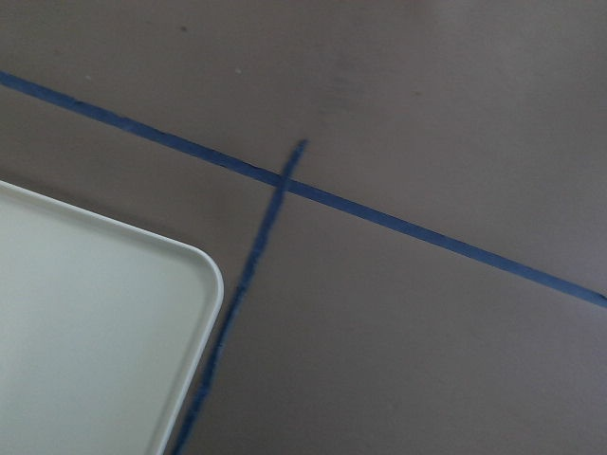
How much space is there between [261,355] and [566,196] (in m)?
0.290

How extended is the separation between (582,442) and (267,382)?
0.265m

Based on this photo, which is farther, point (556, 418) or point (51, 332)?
point (556, 418)

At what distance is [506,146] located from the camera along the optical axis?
1.232 ft

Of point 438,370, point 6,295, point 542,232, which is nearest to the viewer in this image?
point 6,295

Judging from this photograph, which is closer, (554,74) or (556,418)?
(556,418)

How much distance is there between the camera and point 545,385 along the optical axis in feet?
1.180

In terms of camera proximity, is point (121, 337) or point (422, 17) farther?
point (422, 17)

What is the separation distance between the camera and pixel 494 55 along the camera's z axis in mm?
382

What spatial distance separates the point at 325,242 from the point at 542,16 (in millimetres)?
284

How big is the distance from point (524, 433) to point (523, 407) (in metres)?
0.021

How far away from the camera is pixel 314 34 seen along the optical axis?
361 millimetres

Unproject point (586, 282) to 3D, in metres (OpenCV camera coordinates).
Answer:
(0.240, 0.044, 0.374)

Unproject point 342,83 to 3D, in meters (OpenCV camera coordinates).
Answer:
(0.032, -0.119, 0.360)

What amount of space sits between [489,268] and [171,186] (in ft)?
0.861

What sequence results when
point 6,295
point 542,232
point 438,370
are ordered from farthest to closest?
point 542,232, point 438,370, point 6,295

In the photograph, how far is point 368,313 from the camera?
34.5 centimetres

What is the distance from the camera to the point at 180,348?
1.046 ft

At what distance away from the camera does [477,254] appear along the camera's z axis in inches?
14.26

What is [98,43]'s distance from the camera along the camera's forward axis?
0.335 metres

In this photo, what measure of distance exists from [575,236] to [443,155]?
0.135 meters

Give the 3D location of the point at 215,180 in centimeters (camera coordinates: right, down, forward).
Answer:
(-6.7, -3.8, 33.7)

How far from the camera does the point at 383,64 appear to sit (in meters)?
0.367
